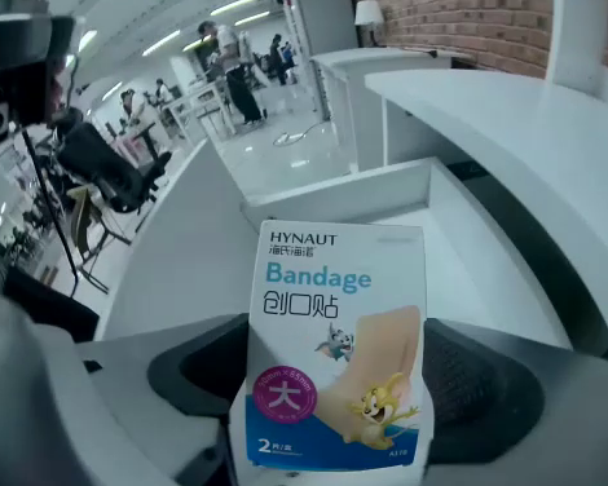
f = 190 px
Query: Estimate the true distance between the spot at column 474, row 95 and the bandage packet at column 334, row 354. A rough figure will do.
Result: About 20 cm.
Query: Distance between the spot at column 484, row 224 and the spot at column 181, row 199 please
A rough figure will do.
Result: About 31 cm.
Query: What is the depth value of the spot at column 351, row 362? A rough figure will do.
Result: About 7 cm.
Query: At what distance from the camera does the bandage packet at column 334, row 354 appear? A rough figure will do.
Result: About 8 cm.
Query: Is the spot at column 217, row 288 less than 30 cm from the camera? Write 1 for yes and 0 for no.
Result: 1
Query: Which of the spot at column 181, row 199 and the spot at column 317, row 357 is at the front, depth-wise?
Result: The spot at column 317, row 357.
